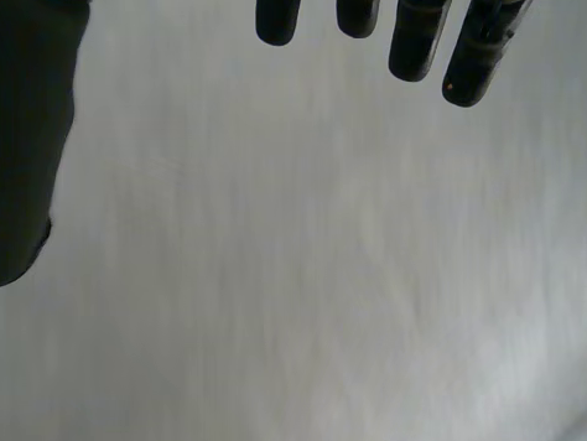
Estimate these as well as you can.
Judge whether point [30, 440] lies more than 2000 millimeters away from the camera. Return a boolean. false
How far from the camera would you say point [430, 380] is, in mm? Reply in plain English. Looks like 1261 millimeters.
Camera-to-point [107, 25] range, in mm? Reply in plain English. 587 millimeters from the camera.
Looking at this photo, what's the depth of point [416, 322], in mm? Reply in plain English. The depth is 1140 millimeters.
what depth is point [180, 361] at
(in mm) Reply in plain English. Estimated at 849 millimeters.
